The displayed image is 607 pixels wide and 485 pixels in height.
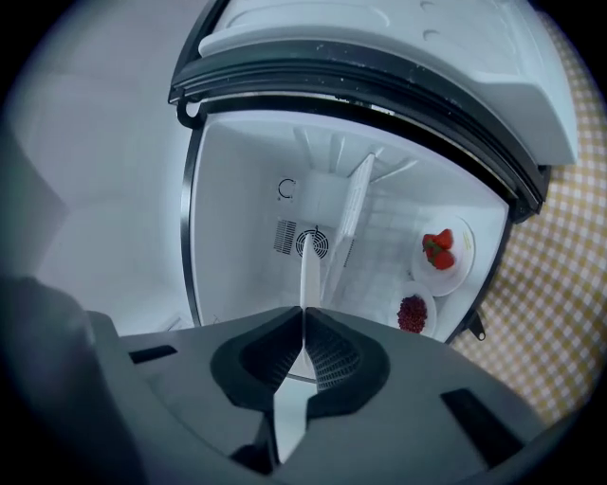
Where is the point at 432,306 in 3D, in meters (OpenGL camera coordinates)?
(0.224, -0.118, -0.188)

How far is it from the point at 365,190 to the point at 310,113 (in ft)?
0.33

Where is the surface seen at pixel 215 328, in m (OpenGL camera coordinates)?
(-0.049, -0.048, -0.063)

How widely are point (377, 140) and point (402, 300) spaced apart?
326mm

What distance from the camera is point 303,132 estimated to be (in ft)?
0.43

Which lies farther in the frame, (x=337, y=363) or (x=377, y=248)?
(x=377, y=248)

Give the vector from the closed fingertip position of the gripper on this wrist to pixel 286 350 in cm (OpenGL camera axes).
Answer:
(-0.6, -2.4, 2.2)

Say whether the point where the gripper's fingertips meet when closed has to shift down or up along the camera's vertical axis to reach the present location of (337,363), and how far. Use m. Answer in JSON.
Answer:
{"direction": "down", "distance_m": 0.023}

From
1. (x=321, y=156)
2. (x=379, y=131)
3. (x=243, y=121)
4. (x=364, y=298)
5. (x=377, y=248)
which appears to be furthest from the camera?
(x=364, y=298)

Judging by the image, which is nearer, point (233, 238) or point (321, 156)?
point (321, 156)

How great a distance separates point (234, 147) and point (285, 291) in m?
0.37

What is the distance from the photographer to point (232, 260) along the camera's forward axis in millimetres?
272

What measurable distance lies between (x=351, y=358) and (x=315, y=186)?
1.061ft

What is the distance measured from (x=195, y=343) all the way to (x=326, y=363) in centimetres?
8.0

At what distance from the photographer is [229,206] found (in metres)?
0.22

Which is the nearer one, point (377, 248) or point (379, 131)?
point (379, 131)

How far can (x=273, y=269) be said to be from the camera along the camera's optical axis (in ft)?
1.31

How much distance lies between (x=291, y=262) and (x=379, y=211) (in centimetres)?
26.0

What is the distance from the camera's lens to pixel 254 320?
0.08 m

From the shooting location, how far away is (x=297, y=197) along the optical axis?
1.111 ft

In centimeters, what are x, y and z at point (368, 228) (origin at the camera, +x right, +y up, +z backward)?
(15.4, 2.6, -33.1)

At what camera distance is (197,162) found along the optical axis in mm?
139

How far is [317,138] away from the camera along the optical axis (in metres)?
0.14

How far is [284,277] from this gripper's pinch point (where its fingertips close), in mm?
303

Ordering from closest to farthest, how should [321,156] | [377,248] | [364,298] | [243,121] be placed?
[243,121] < [321,156] < [377,248] < [364,298]

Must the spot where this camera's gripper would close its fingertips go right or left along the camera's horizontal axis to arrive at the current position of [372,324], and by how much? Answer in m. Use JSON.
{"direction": "right", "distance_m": 0.048}

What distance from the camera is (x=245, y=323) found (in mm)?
74
